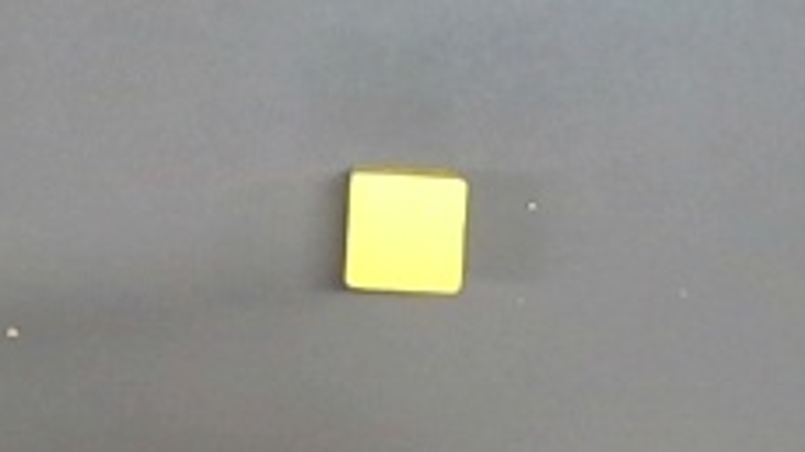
need width of the yellow block at (407, 211)
4.9 cm
What's the depth to the yellow block at (407, 211)?
57.6 cm
